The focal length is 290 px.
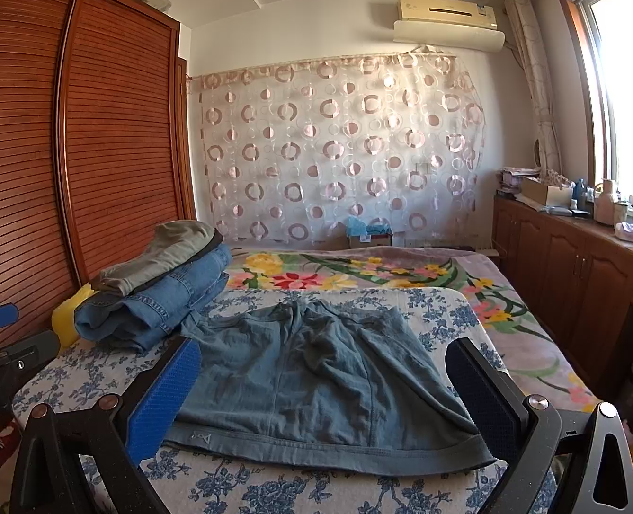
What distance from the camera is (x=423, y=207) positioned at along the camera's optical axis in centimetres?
195.6

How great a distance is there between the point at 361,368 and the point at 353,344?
44 millimetres

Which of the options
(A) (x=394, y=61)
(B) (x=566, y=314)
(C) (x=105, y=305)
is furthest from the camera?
(A) (x=394, y=61)

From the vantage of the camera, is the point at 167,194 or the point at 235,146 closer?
the point at 167,194

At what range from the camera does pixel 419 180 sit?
191.2cm

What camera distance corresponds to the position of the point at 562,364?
0.519 metres

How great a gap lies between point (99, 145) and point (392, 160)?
67.00 inches

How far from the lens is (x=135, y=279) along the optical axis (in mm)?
355

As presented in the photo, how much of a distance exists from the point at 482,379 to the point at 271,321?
35.1cm

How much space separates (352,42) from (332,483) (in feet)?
8.202

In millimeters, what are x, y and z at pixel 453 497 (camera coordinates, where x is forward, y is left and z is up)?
(144, -96, -169)

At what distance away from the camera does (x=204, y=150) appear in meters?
2.061

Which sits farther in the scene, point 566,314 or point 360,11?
point 360,11

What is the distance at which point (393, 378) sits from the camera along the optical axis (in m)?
0.267

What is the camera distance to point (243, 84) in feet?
6.179

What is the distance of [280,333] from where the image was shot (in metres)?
0.374

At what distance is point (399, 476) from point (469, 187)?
2073 millimetres

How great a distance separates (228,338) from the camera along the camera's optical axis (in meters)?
0.369

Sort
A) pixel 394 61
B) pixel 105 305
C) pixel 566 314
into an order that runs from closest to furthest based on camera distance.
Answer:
pixel 105 305
pixel 566 314
pixel 394 61

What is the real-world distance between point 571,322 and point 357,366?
136.3 cm

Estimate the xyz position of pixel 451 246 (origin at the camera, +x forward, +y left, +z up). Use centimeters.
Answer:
(199.4, -96.3, 7.2)

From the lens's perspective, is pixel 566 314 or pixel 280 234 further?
pixel 280 234

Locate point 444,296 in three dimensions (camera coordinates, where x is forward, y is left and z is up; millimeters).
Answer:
(449, -205, -64)
